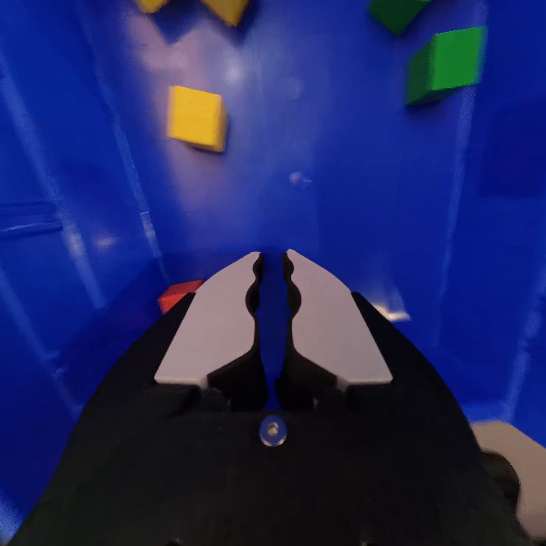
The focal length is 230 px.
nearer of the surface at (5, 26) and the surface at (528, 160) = The surface at (5, 26)
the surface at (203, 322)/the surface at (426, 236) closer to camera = The surface at (203, 322)
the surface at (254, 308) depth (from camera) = 100 mm
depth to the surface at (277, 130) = 123 mm
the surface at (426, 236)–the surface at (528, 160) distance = 53 mm
